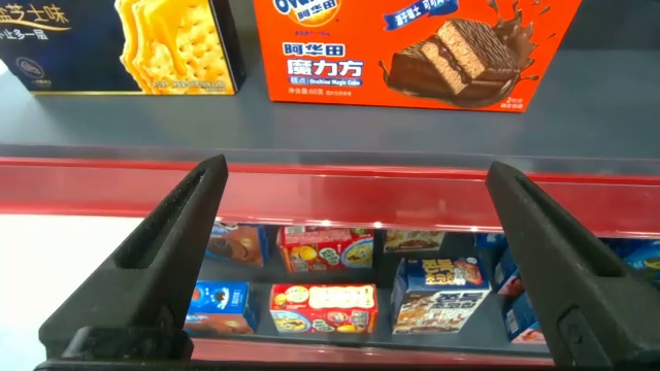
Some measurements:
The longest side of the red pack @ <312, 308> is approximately fifteen centimetres.
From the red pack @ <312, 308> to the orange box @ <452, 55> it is thirty-seven centimetres.
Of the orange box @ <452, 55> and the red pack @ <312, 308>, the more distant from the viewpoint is the red pack.
